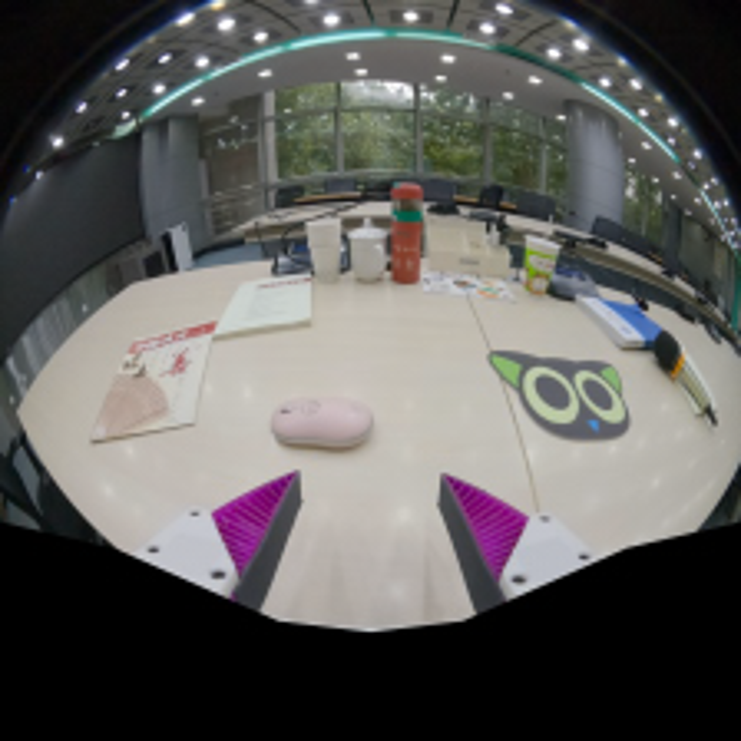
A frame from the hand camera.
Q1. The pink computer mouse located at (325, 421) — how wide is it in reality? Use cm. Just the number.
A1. 4.7

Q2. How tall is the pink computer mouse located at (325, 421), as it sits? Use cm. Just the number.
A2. 2.9

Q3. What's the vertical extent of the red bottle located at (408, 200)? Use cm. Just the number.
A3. 20.3

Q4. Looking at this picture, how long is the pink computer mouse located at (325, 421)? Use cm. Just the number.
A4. 10.1

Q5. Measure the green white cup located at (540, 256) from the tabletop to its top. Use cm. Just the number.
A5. 12.8

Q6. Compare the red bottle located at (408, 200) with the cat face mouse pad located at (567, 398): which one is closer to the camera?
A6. cat face mouse pad

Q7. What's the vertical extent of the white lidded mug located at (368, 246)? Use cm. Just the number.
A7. 11.1

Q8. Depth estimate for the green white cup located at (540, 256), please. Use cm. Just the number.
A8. 51.4

